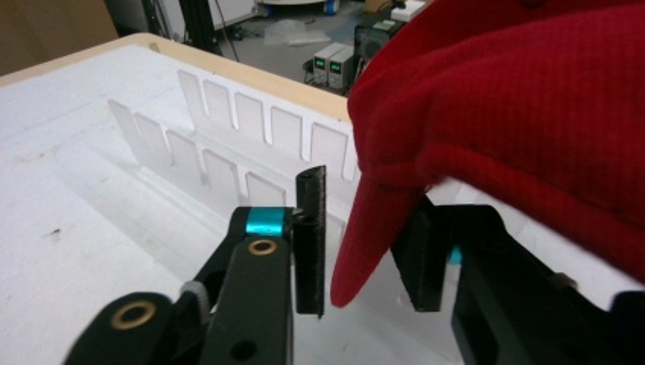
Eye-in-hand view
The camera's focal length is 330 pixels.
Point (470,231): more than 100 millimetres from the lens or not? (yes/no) no
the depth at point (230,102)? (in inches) about 10.9 inches
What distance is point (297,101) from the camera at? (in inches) about 16.5 inches
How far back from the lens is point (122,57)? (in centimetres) about 48.3 centimetres
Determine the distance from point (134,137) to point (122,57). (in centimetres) about 29.6 centimetres
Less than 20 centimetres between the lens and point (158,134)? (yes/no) no
